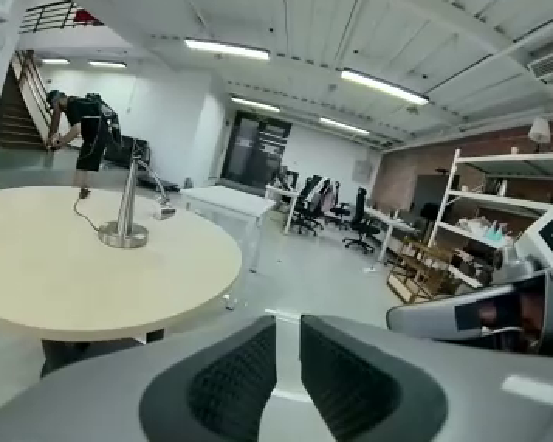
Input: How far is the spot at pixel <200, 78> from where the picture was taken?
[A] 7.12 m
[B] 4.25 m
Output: [B]
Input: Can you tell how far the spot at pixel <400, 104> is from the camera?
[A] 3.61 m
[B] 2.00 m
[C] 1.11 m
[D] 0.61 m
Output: [A]
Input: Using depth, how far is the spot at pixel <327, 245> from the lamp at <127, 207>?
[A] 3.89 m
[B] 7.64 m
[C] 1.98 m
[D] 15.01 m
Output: [A]
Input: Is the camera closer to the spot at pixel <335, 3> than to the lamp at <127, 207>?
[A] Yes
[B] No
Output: [B]
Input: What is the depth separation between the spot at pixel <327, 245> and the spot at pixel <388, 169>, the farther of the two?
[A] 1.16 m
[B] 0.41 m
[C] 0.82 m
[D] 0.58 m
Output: [A]
